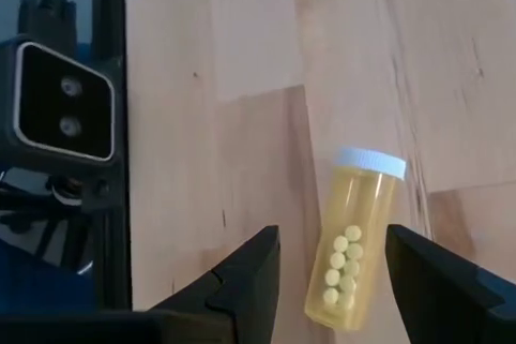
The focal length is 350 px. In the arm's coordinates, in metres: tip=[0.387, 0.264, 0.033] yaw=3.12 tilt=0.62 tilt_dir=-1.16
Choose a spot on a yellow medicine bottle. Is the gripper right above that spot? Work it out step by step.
Yellow medicine bottle: pixel (351, 253)
Where the gripper would land: (354, 239)
Error right in the picture ~ -0.001 m
Error up in the picture ~ -0.005 m
Picture right, in the arm's axes = (cos(yaw), sin(yaw)) = (cos(3.12), sin(3.12)) = (-1.000, 0.022)
Picture up, in the arm's axes = (-sin(yaw), cos(yaw)) = (-0.022, -1.000)
Move = error right * picture right + error up * picture up = -0.001 * (-1.000, 0.022) + (-0.005) * (-0.022, -1.000) = (0.001, 0.005) m
Goal = tip + move = (0.387, 0.264) + (0.001, 0.005) = (0.388, 0.269) m
Length of the move = sqrt(0.001**2 + 0.005**2) = 0.005 m
Lined up (within 0.02 m)? 0.005 < 0.02, so yes
